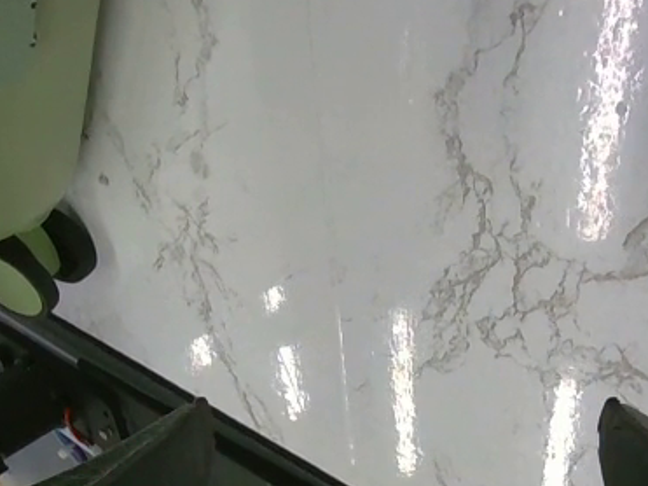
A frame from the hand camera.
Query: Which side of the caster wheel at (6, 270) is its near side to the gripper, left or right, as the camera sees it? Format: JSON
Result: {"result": "right"}
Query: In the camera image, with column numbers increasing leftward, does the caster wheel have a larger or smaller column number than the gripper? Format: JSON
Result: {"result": "larger"}
